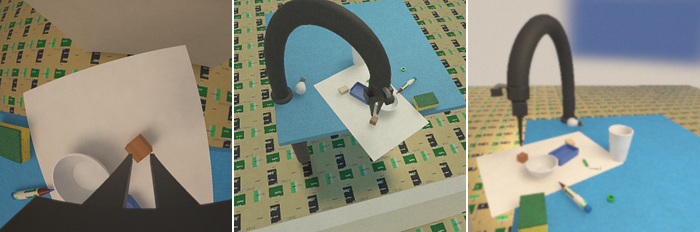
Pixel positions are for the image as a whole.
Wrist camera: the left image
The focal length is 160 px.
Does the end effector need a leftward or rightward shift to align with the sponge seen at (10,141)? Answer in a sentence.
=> From the hand's current position, the sponge seen at (10,141) is to the left.
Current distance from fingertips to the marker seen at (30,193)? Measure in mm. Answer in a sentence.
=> From the end effector fingertips to the marker seen at (30,193) it is 242 mm.
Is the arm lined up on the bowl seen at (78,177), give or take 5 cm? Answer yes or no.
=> no
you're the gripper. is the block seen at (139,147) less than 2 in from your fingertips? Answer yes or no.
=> yes
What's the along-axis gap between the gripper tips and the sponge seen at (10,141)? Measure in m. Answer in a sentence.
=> The fingertips would come level with the sponge seen at (10,141) after a forward move of 0.038 m.
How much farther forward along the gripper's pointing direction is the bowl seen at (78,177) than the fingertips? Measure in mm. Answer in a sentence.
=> Counting only the direction the gripper points, the bowl seen at (78,177) is ahead of the jaw tips by 59 mm.
